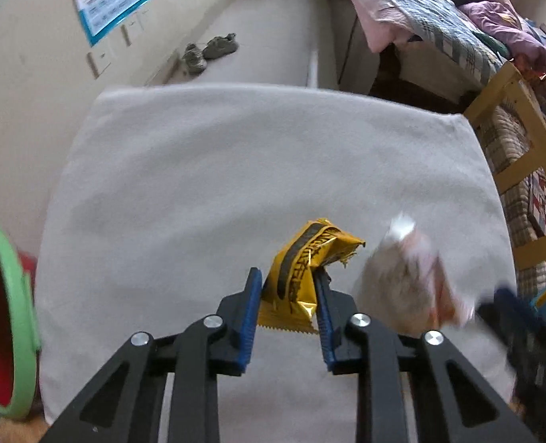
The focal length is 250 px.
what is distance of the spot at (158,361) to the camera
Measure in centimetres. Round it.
The camera is 7 centimeters from the spot at (158,361).
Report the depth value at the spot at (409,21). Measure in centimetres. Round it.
31 centimeters, roughly.
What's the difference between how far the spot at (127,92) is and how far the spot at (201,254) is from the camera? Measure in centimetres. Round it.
It's 6 centimeters deeper.
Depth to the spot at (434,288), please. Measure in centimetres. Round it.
Around 14 centimeters.
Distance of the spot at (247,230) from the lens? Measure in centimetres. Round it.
It's roughly 19 centimeters from the lens.
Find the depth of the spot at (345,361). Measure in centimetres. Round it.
Roughly 6 centimeters.
